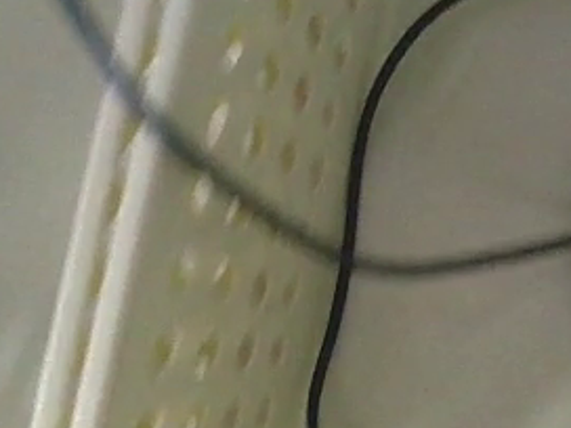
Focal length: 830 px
> What's the range from the camera to point x=269, y=168? Use centimetres. No need to be exact.
18
> Please tell me the depth of point x=435, y=112 as seen from the camera. Use centimetres. No need to be exact.
21
> Report the depth value at point x=456, y=162. Use centimetres. No need to be exact.
21
